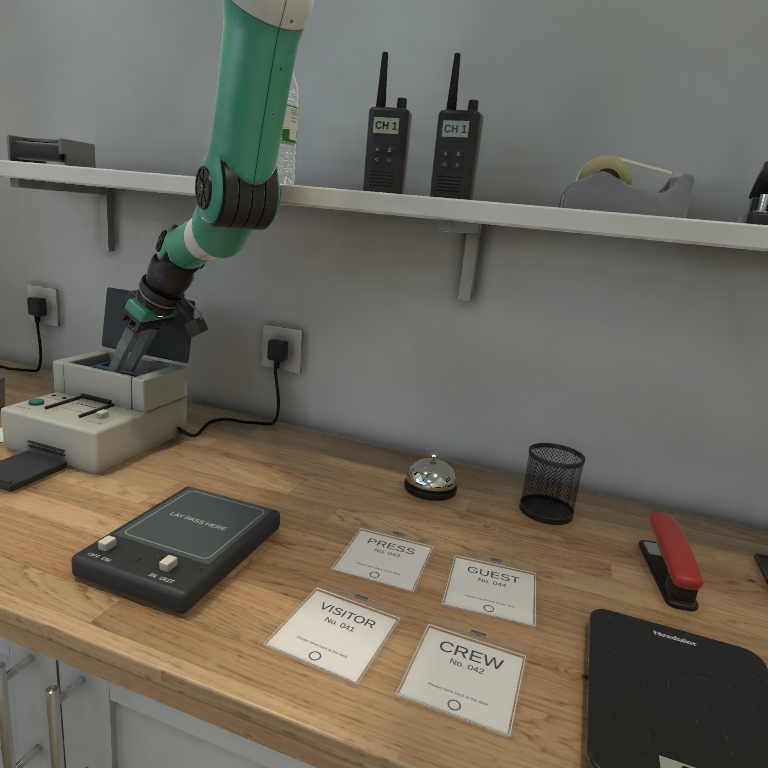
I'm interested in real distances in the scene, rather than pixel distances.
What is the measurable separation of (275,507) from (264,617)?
0.23m

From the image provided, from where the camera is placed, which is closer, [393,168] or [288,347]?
[393,168]

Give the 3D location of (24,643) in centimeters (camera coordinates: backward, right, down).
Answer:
(-58.8, -36.3, 26.2)

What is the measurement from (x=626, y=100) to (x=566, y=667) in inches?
29.75

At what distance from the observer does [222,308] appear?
1.15 metres

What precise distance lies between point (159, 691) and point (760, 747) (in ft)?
1.72

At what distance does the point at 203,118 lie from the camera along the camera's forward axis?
42.06 inches

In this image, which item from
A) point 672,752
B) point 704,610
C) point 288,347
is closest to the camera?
point 672,752

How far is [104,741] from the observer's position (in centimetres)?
64.6

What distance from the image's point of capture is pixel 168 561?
0.62m

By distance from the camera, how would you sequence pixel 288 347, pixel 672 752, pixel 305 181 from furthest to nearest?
1. pixel 288 347
2. pixel 305 181
3. pixel 672 752

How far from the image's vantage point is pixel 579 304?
3.032 feet

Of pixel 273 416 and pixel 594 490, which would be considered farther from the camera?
pixel 273 416

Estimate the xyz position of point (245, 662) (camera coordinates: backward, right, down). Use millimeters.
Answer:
(-546, -130, 261)

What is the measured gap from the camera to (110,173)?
0.85 metres

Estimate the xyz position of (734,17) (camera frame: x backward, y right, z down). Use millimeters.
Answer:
(-775, 466, -488)

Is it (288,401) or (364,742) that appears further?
(288,401)

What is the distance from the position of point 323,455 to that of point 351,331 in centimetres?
23.1

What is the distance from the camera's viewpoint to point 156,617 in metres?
0.59

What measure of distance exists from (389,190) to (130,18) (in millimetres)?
671

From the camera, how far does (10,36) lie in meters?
1.17

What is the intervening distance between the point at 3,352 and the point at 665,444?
4.709 feet

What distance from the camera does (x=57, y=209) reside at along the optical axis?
123.0 cm
